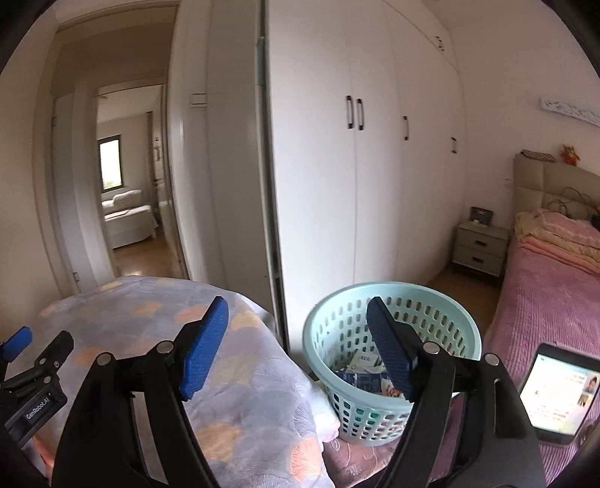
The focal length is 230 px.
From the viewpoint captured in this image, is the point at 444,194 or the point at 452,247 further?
the point at 452,247

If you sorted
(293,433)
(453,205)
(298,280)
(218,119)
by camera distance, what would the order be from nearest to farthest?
(293,433) < (298,280) < (218,119) < (453,205)

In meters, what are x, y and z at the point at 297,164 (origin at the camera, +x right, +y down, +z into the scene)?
(-0.006, -0.220, 0.612)

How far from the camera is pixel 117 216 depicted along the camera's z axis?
2.839 meters

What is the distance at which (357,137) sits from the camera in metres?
0.743

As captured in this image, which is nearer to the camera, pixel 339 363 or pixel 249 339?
pixel 249 339

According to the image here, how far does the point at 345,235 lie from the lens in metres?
0.821

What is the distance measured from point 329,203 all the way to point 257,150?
285 mm

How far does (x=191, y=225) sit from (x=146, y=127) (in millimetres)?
4590

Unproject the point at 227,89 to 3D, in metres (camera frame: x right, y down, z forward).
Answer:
(-0.262, -0.560, 0.671)

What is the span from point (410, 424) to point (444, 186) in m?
1.748

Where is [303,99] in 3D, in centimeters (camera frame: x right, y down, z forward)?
(1.1, -41.0, 56.4)

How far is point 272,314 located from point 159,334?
1.708ft

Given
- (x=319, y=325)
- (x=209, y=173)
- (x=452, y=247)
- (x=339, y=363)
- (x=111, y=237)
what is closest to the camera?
(x=319, y=325)

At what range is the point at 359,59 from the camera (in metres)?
0.649

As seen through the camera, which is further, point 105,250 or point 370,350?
point 105,250

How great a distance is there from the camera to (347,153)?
72.9 centimetres

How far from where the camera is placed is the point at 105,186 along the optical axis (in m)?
3.520

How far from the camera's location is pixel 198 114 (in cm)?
89.3

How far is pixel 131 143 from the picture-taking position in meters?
3.637

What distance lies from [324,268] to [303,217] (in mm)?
212

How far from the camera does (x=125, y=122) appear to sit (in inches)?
131.28

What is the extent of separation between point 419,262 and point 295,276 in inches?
40.69
